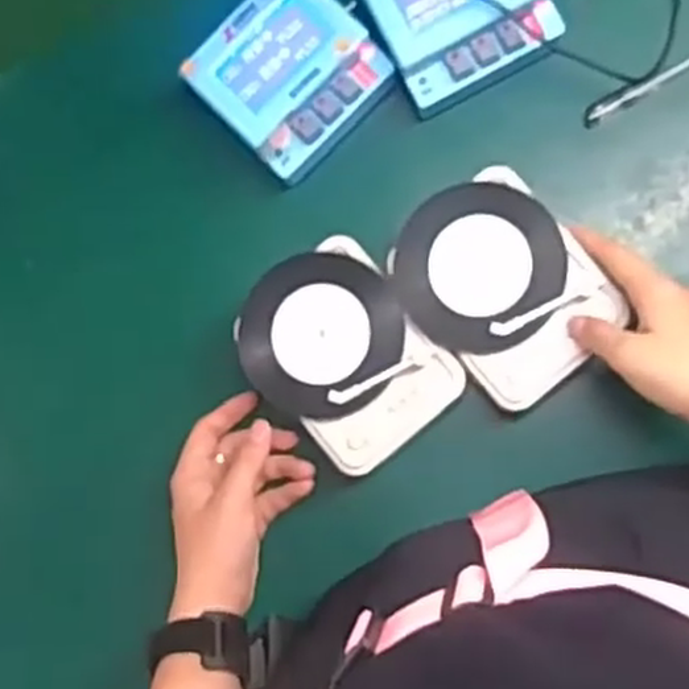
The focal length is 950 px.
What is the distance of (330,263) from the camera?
58.9 cm

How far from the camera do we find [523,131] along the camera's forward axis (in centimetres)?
62.0

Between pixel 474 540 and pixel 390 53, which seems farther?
pixel 390 53

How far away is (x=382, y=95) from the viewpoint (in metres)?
0.62

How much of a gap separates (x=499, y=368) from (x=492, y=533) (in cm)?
14.7

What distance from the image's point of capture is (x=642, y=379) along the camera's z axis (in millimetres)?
511

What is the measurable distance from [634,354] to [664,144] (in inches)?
6.53

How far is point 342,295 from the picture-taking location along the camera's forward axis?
58.7 centimetres

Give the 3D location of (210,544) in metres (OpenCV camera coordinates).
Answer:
(-0.078, 0.117, 0.559)

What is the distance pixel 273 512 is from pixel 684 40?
1.309 feet

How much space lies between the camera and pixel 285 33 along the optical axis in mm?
606

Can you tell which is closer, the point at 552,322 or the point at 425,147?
the point at 552,322

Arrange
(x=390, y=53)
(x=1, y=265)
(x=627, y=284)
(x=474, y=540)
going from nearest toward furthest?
(x=474, y=540) → (x=627, y=284) → (x=390, y=53) → (x=1, y=265)

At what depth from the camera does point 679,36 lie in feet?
1.99

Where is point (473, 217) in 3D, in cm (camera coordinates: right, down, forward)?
(7.7, -7.7, 57.5)

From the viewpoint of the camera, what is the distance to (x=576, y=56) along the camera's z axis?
0.61 metres

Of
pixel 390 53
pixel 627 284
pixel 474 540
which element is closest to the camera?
pixel 474 540

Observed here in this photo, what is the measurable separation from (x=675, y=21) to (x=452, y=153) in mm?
161

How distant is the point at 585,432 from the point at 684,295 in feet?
0.37

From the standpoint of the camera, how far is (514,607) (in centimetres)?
39.4

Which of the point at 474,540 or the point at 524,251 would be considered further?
the point at 524,251

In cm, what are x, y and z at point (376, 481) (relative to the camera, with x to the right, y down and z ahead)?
(2.0, 8.5, 59.4)

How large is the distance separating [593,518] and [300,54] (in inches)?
13.36
